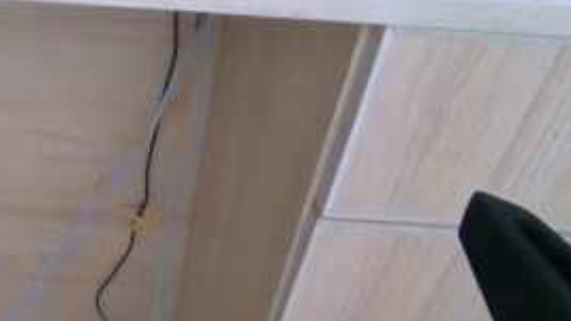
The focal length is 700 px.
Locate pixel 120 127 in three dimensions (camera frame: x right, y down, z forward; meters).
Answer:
(-0.228, -0.046, 0.958)

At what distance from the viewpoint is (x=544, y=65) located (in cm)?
38.1

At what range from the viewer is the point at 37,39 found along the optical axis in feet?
2.818

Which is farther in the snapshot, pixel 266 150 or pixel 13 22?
pixel 13 22

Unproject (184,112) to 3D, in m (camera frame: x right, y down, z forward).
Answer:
(-0.136, -0.063, 0.943)

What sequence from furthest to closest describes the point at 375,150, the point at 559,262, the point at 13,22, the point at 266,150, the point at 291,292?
the point at 13,22
the point at 266,150
the point at 291,292
the point at 375,150
the point at 559,262

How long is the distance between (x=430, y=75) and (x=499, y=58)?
0.032 meters

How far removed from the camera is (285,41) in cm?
51.9

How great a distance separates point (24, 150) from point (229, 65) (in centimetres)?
38.7

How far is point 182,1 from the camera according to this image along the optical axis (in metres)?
0.323

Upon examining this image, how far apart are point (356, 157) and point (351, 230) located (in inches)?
2.59

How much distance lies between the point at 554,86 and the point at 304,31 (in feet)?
0.492

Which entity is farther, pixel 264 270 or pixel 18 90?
pixel 18 90

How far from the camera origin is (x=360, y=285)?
1.639 feet

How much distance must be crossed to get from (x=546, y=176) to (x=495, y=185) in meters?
0.028

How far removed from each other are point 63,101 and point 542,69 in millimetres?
682

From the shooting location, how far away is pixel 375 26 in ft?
1.159

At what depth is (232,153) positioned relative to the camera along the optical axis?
69.9 cm

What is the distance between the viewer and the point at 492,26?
361mm

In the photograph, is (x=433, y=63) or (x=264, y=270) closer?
(x=433, y=63)

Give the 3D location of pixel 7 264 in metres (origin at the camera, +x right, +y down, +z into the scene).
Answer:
(-0.460, 0.170, 1.099)

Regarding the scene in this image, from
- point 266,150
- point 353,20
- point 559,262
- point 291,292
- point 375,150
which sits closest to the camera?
point 559,262

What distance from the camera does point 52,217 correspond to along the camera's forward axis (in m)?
1.048
